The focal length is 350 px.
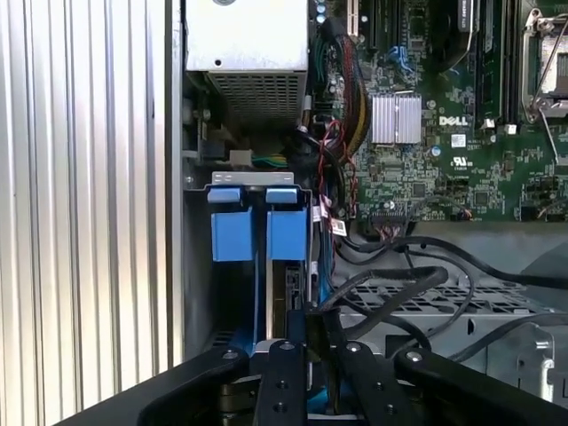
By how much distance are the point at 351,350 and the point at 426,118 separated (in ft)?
0.904

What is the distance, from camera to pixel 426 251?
339 mm

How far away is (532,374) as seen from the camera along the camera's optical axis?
0.195 m

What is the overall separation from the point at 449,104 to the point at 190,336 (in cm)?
29.4

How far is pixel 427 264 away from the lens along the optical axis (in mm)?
338

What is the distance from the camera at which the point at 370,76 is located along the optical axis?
0.319m

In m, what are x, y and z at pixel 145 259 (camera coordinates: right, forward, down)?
(-0.136, 0.348, 0.041)

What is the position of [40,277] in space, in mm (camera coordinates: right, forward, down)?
(-241, 346, 59)

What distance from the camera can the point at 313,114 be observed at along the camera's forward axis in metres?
0.319

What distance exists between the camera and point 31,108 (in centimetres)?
34.1

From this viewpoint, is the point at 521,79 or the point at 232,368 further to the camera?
the point at 521,79

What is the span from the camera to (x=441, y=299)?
28.5cm

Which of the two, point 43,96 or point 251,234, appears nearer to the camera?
point 251,234

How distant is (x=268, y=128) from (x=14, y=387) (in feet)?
1.177

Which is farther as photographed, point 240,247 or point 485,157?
point 485,157

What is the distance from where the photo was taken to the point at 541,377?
188mm

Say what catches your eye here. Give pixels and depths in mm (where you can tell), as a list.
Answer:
- disk (286, 235): 190 mm
- black wire (396, 304)

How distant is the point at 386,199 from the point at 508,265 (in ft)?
0.456
